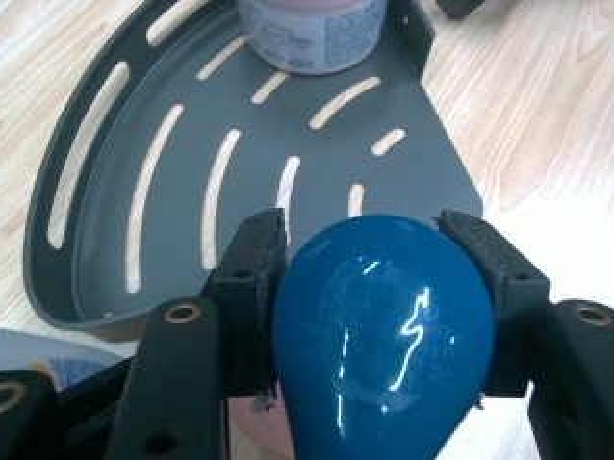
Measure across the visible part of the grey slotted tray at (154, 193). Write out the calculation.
Actual span ≈ 22.3 cm
Edges: (34, 193), (422, 74)
Span in pixels = √((422 - 34)² + (193 - 74)²) = 406 px
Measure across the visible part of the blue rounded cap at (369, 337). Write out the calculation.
Actual span ≈ 4.1 cm
Edges: (272, 337), (493, 337)
Span in pixels = 493 - 272 = 221 px
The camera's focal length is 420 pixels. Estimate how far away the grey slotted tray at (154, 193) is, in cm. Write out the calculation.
Distance = focal length · actual span / span in pixels = 420 · 22.3 / 406 = 23.1 cm
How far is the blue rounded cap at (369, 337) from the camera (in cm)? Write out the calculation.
Distance = focal length · actual span / span in pixels = 420 · 4.1 / 221 = 7.8 cm
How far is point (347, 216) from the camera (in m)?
0.230
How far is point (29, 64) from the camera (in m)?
0.268
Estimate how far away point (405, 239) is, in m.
0.081
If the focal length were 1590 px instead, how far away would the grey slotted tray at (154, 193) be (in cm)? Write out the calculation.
Distance = focal length · actual span / span in pixels = 1590 · 22.3 / 406 = 87.3 cm
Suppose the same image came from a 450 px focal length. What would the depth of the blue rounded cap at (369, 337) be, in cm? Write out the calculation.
Distance = focal length · actual span / span in pixels = 450 · 4.1 / 221 = 8.3 cm
